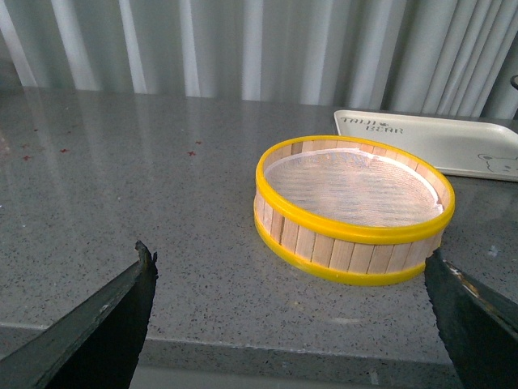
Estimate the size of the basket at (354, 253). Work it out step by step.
Real size: about 18.4 cm
Edge pixels: (256, 191), (444, 229)
Size in pixels = sqrt((444 - 256)^2 + (229 - 191)^2) = 192 px
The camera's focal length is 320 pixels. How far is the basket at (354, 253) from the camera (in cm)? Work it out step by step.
Distance from the camera = focal length * real size / size in pixels = 320 * 18.4 / 192 = 30.7 cm
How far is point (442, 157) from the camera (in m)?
0.585
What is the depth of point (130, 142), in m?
0.567
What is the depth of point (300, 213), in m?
0.297
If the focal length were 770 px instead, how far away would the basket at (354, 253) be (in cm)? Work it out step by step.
Distance from the camera = focal length * real size / size in pixels = 770 * 18.4 / 192 = 73.8 cm
